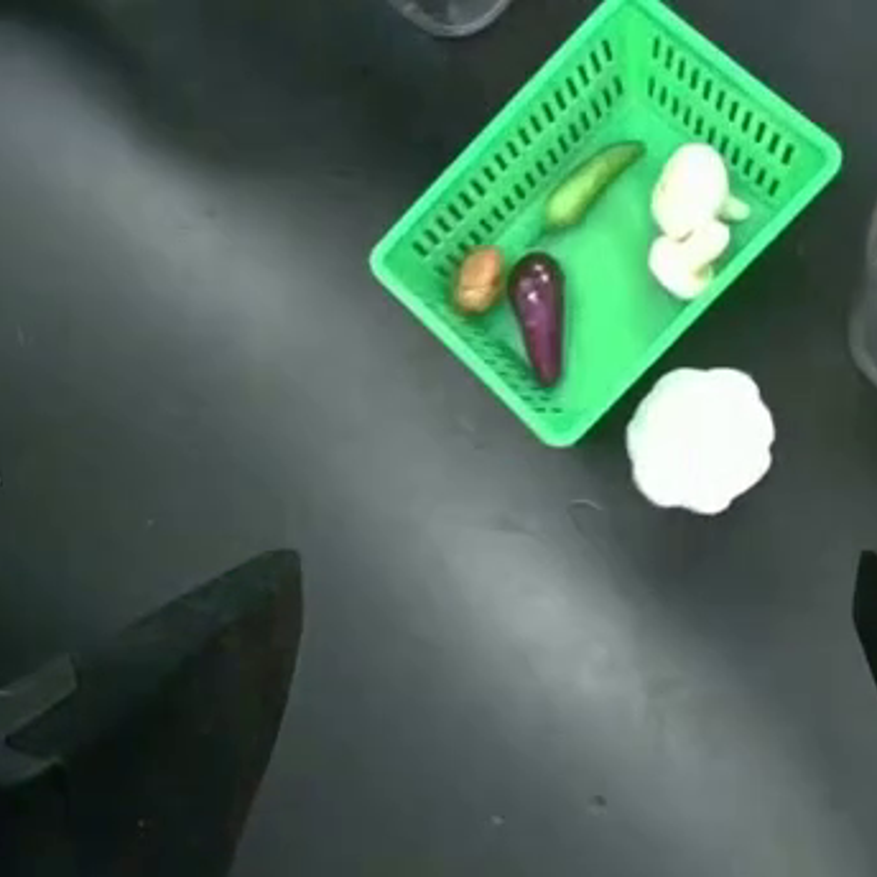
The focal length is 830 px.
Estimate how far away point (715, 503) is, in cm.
32.7
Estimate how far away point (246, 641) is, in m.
0.09
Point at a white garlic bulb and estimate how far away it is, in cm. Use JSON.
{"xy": [694, 437], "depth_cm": 32.3}
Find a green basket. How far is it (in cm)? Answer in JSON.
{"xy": [449, 243], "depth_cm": 35.7}
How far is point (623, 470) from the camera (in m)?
0.36
